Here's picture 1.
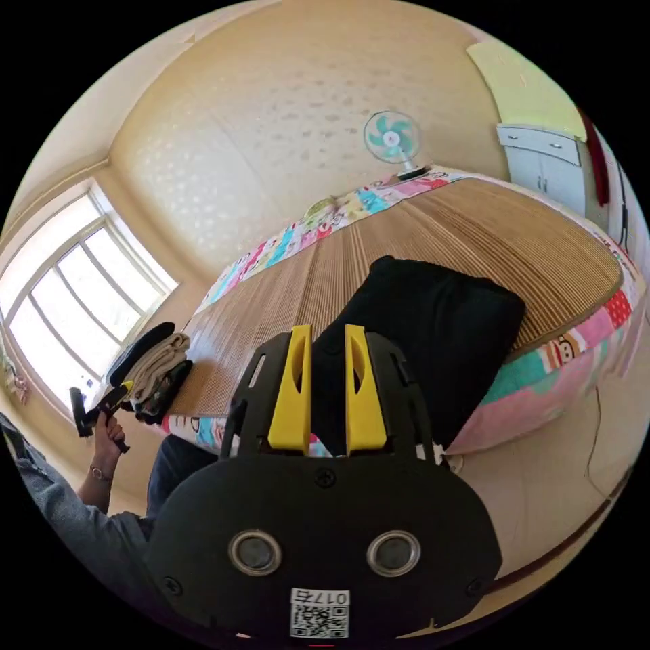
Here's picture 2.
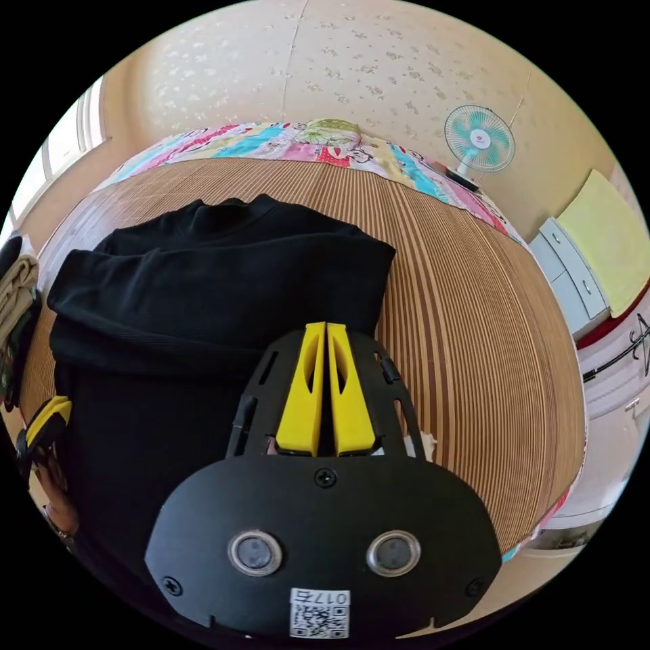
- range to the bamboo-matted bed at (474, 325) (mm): 227
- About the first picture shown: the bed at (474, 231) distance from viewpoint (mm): 338
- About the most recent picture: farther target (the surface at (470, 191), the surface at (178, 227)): surface at (470, 191)
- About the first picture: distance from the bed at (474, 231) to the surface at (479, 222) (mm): 55
